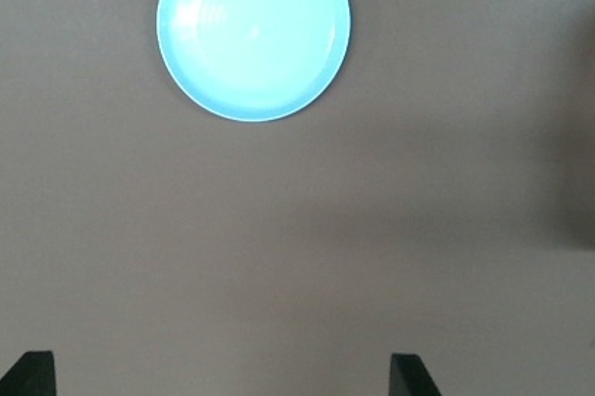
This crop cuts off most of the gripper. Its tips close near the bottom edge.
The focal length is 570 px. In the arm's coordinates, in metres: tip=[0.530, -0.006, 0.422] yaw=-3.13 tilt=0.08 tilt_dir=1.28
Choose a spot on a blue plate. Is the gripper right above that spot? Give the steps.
Blue plate: pixel (255, 10)
Going straight down, the gripper lands at: (257, 165)
Gap right in the picture ≈ 0.000 m
Gap up in the picture ≈ 0.153 m
Picture right, in the arm's axes = (cos(yaw), sin(yaw)) = (cos(-3.13), sin(-3.13)) = (-1.000, -0.012)
Picture up, in the arm's axes = (-sin(yaw), cos(yaw)) = (0.012, -1.000)
Move = gap right × picture right + gap up × picture up = 0.000 × (-1.000, -0.012) + 0.153 × (0.012, -1.000) = (0.002, -0.153) m
Goal = tip + move = (0.530, -0.006) + (0.002, -0.153) = (0.532, -0.159) m
Distance to move = √(0.002² + (-0.153)²) = 0.153 m
Lined up (within 0.02 m)? 0.153 ≥ 0.02, so no
